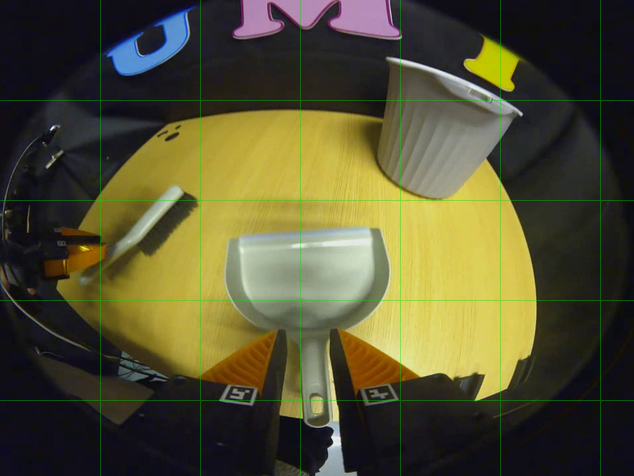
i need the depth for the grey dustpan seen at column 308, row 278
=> 10.5 inches
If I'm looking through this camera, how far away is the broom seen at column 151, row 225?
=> 9.9 inches
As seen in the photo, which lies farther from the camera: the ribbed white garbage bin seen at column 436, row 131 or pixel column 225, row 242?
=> pixel column 225, row 242
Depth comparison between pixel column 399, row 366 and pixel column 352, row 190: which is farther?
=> pixel column 352, row 190
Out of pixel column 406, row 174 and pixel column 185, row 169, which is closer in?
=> pixel column 406, row 174
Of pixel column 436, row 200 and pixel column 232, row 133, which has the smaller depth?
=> pixel column 436, row 200
